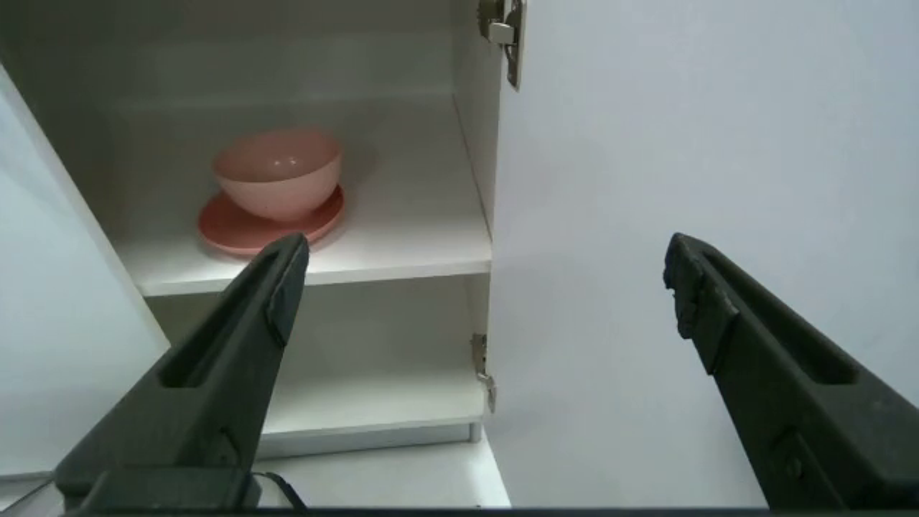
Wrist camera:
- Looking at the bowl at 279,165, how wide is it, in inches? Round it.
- I'd put it at 5 inches.
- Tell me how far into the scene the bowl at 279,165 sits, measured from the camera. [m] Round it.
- Roughly 0.56 metres from the viewpoint.
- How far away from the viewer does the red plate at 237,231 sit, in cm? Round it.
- It's 50 centimetres away.
